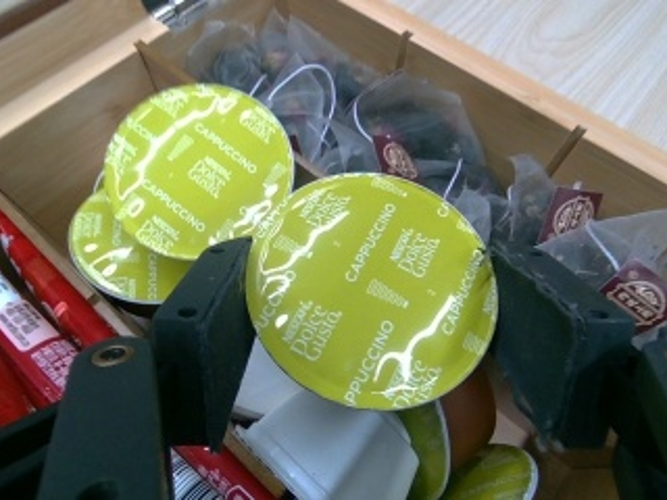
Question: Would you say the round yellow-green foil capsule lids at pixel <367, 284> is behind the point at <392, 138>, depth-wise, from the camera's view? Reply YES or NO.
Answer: NO

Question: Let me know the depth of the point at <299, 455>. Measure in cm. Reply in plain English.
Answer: In camera coordinates, the point at <299, 455> has a depth of 10.8 centimeters.

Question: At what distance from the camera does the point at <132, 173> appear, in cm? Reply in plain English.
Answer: The z-distance from the camera to the point at <132, 173> is 12.7 centimeters.

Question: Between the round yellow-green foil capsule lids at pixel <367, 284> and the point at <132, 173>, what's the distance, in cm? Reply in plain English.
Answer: The distance from the round yellow-green foil capsule lids at pixel <367, 284> to the point at <132, 173> is 8.1 centimeters.

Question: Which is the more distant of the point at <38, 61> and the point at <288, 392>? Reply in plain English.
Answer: As for the point at <38, 61> and the point at <288, 392>, the farther away is the point at <38, 61>.

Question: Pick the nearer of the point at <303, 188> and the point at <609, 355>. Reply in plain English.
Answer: Comparing the point at <303, 188> with the point at <609, 355>, the nearer to the camera is the point at <609, 355>.

